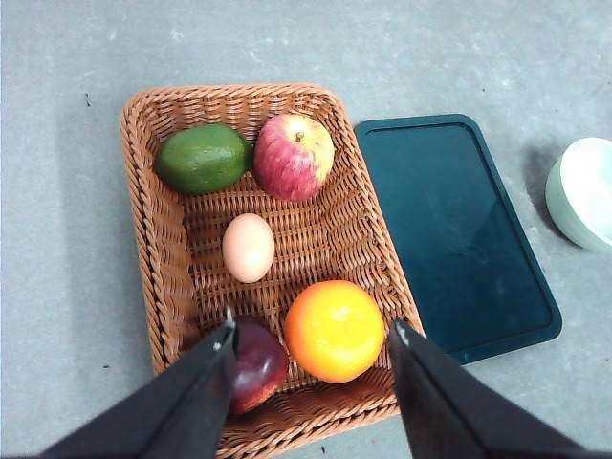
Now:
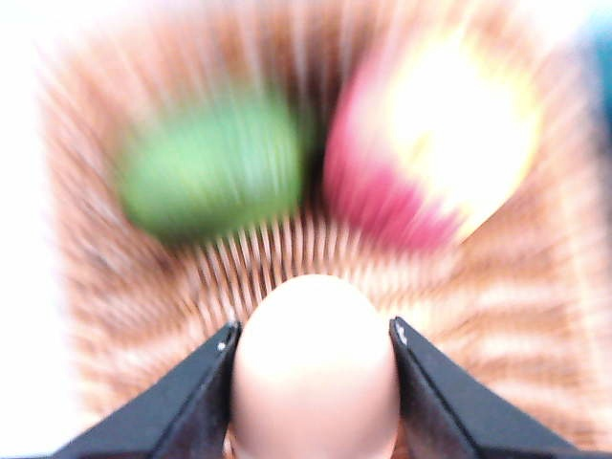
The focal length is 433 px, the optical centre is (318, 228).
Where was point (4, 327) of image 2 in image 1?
[51, 243]
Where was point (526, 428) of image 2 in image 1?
on the gripper
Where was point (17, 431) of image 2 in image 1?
[57, 306]
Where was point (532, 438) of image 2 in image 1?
on the gripper
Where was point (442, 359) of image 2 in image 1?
on the gripper
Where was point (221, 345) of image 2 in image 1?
on the gripper
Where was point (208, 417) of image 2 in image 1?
on the gripper
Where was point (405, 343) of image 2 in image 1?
on the gripper
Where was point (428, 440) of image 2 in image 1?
on the gripper
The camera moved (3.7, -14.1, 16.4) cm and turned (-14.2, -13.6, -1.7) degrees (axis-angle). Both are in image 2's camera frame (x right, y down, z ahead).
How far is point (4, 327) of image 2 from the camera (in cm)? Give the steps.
Same point in image 1: (51, 243)
Lens distortion: small
Corrected for the turn = (51, 243) rotated by (14.2, 13.6, 1.7) degrees = (174, 132)
Shift in y = 132 − 327 = -195 px
Pixels from centre = 132 − 228 = -96 px
Depth = (focal length × move down − pixels from centre × move ahead) / shift = (433 × (-14.1) − (-96) × 16.4) / (-195) = (-6105.3 − (-1574.4)) / (-195) = -4530.9 / (-195) = 23.2 cm
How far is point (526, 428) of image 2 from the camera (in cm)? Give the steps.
Same point in image 1: it moves with the camera, so can't triangulate
Depth by eye ≈ 7.5 cm
